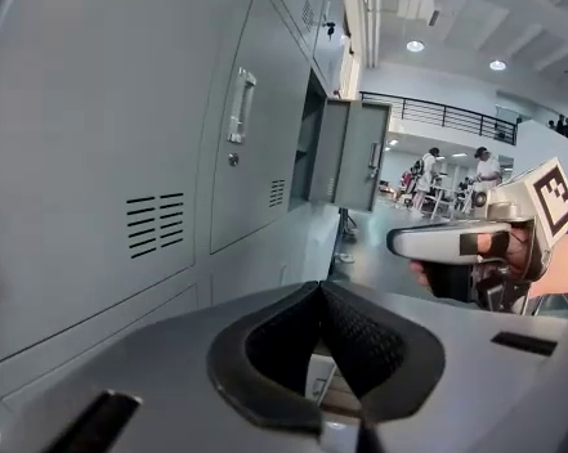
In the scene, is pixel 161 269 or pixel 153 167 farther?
pixel 161 269

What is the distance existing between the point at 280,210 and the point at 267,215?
0.062 m

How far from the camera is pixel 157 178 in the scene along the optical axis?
16.1 cm

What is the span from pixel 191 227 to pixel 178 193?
45 mm

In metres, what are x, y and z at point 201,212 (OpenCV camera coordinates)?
(-0.098, -0.014, 0.227)

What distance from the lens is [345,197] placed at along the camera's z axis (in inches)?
27.48

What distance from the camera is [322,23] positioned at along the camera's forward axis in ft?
1.165

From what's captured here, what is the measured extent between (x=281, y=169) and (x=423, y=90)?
24.275 feet

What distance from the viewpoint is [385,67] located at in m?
4.506

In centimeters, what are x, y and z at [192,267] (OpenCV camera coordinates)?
(-11.2, 5.1, 23.5)

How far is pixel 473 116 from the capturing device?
4.162 meters

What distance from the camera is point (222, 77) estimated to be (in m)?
0.180

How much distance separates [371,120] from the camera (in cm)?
58.4

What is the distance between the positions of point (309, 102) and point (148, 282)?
0.756m

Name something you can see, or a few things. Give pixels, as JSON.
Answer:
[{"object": "locker fronts", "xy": [90, 121]}]

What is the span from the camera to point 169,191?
0.177 metres

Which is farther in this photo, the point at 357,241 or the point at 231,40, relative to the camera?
the point at 357,241
